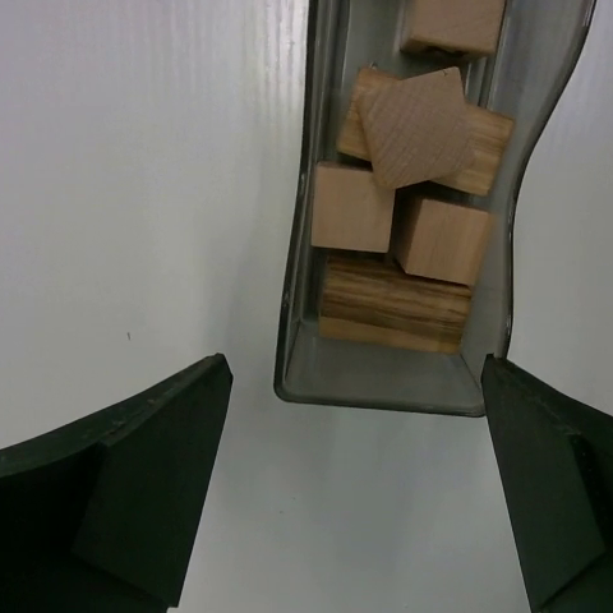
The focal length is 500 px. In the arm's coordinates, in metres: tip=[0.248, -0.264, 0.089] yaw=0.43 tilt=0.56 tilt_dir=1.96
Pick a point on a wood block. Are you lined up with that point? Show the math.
Wood block: at (378, 305)
Going straight down, the gripper lands at: (356, 308)
Gap right in the picture: about 0.009 m
Gap up in the picture: about 0.000 m
Picture right, in the arm's axes = (cos(yaw), sin(yaw)) = (cos(0.43), sin(0.43)) = (0.909, 0.417)
Picture up, in the arm's axes = (-sin(yaw), cos(yaw)) = (-0.417, 0.909)
Move = gap right * picture right + gap up * picture up = 0.009 * (0.909, 0.417) + 0.000 * (-0.417, 0.909) = (0.008, 0.004) m
New position = tip + move = (0.248, -0.264) + (0.008, 0.004) = (0.256, -0.260) m
Length of the move = sqrt(0.008^2 + 0.004^2) = 0.009 m
Lined up (within 0.02 m)? 0.009 < 0.02, so yes
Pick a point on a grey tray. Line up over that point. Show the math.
Grey tray: at (353, 35)
Going straight down, the gripper lands at: (356, 308)
Gap right in the picture: about 0.001 m
Gap up in the picture: about 0.104 m
Picture right, in the arm's axes = (cos(yaw), sin(yaw)) = (cos(0.43), sin(0.43)) = (0.909, 0.417)
Picture up, in the arm's axes = (-sin(yaw), cos(yaw)) = (-0.417, 0.909)
Move = gap right * picture right + gap up * picture up = 0.001 * (0.909, 0.417) + 0.104 * (-0.417, 0.909) = (-0.042, 0.095) m
New position = tip + move = (0.248, -0.264) + (-0.042, 0.095) = (0.206, -0.169) m
Length of the move = sqrt((-0.042)^2 + 0.095^2) = 0.104 m
Lined up already (within 0.02 m)? 0.104 >= 0.02, so no
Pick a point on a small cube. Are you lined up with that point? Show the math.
Small cube: at (461, 28)
Going straight down, the gripper lands at: (356, 308)
Gap right in the picture: about 0.038 m
Gap up in the picture: about 0.100 m
Picture right, in the arm's axes = (cos(yaw), sin(yaw)) = (cos(0.43), sin(0.43)) = (0.909, 0.417)
Picture up, in the arm's axes = (-sin(yaw), cos(yaw)) = (-0.417, 0.909)
Move = gap right * picture right + gap up * picture up = 0.038 * (0.909, 0.417) + 0.100 * (-0.417, 0.909) = (-0.007, 0.107) m
New position = tip + move = (0.248, -0.264) + (-0.007, 0.107) = (0.241, -0.157) m
Length of the move = sqrt((-0.007)^2 + 0.107^2) = 0.107 m
Lined up (within 0.02 m)? 0.107 >= 0.02, so no
